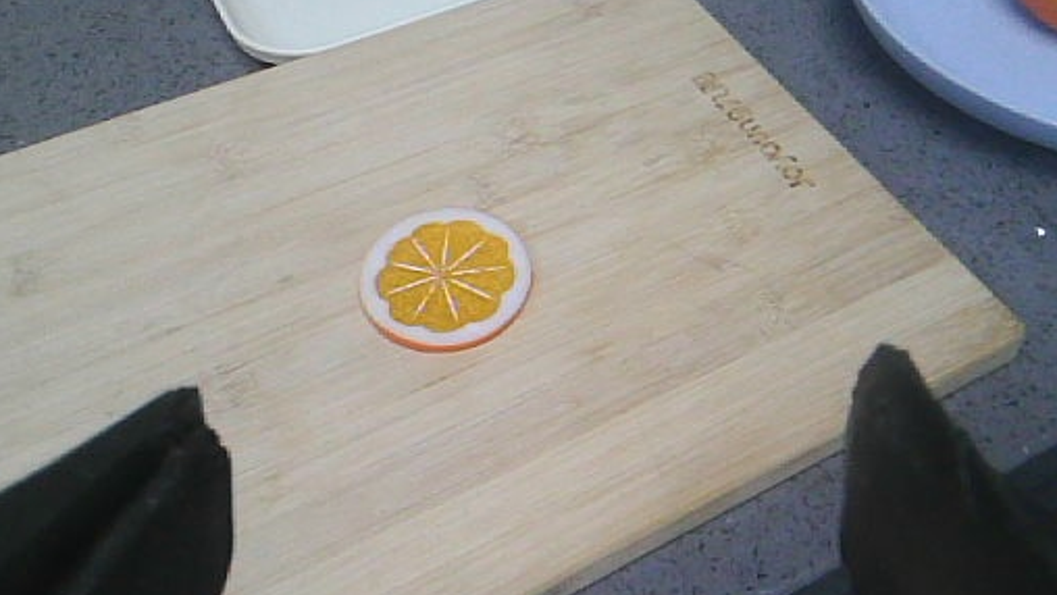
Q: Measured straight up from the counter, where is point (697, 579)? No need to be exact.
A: About 0.00 m.
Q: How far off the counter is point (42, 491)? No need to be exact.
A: About 0.21 m.
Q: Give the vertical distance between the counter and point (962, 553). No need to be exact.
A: About 0.20 m.
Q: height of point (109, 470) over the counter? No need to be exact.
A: About 0.21 m.
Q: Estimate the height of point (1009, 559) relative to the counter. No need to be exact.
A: About 0.21 m.
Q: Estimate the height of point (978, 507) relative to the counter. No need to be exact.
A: About 0.20 m.
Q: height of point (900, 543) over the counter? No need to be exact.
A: About 0.19 m.
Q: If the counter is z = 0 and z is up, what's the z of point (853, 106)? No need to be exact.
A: About 0.00 m.
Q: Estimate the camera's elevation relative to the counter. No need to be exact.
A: About 0.28 m.
